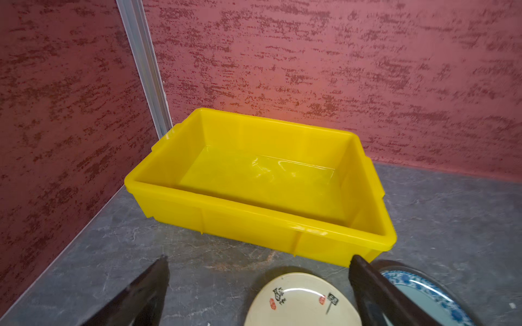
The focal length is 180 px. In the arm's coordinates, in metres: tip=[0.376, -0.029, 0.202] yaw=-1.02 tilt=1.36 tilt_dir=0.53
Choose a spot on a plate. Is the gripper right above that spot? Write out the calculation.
Plate: pixel (298, 299)
Going straight down, the gripper lands: below the picture
Gap right in the picture ≈ 0.069 m
Gap up in the picture ≈ 0.043 m
Picture right, in the arm's axes = (cos(yaw), sin(yaw)) = (cos(-1.02), sin(-1.02)) = (0.523, -0.852)
Picture up, in the arm's axes = (-sin(yaw), cos(yaw)) = (0.852, 0.523)
Move = gap right × picture right + gap up × picture up = 0.069 × (0.523, -0.852) + 0.043 × (0.852, 0.523) = (0.073, -0.036) m
Target = tip + move = (0.376, -0.029) + (0.073, -0.036) = (0.449, -0.065) m
Length of the move = √(0.073² + (-0.036)²) = 0.081 m
Lined up (within 0.02 m)? 0.081 ≥ 0.02, so no
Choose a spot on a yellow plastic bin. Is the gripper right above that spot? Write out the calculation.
Yellow plastic bin: pixel (276, 185)
Going straight down, the gripper lands: below the picture
Gap right in the picture ≈ 0.055 m
Gap up in the picture ≈ 0.236 m
Picture right, in the arm's axes = (cos(yaw), sin(yaw)) = (cos(-1.02), sin(-1.02)) = (0.523, -0.852)
Picture up, in the arm's axes = (-sin(yaw), cos(yaw)) = (0.852, 0.523)
Move = gap right × picture right + gap up × picture up = 0.055 × (0.523, -0.852) + 0.236 × (0.852, 0.523) = (0.230, 0.077) m
Target = tip + move = (0.376, -0.029) + (0.230, 0.077) = (0.606, 0.048) m
Length of the move = √(0.230² + 0.077²) = 0.243 m
Lined up (within 0.02 m)? 0.243 ≥ 0.02, so no
